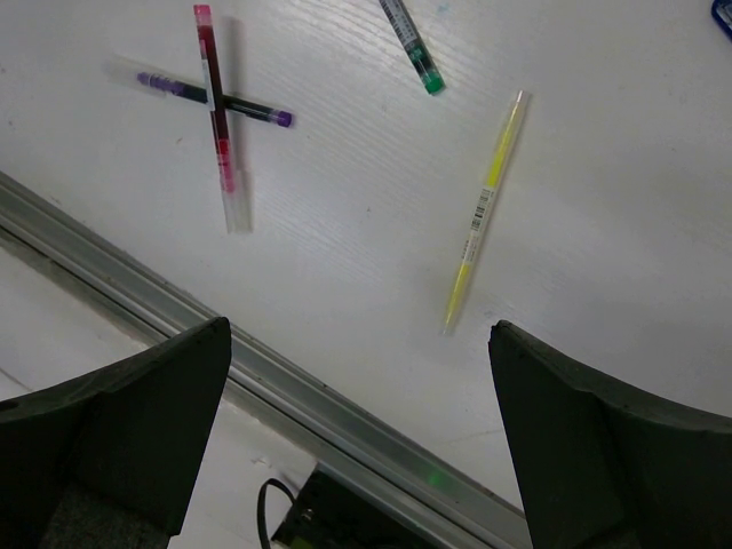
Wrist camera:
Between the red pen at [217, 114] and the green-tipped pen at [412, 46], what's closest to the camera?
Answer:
The green-tipped pen.
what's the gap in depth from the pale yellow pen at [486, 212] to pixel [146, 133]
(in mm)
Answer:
Roughly 58mm.
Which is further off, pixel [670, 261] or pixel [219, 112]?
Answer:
Pixel [219, 112].
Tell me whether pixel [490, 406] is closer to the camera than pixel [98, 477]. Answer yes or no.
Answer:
No.
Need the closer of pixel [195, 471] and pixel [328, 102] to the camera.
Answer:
Pixel [195, 471].
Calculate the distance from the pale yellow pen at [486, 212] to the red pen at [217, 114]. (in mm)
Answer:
Roughly 178mm.
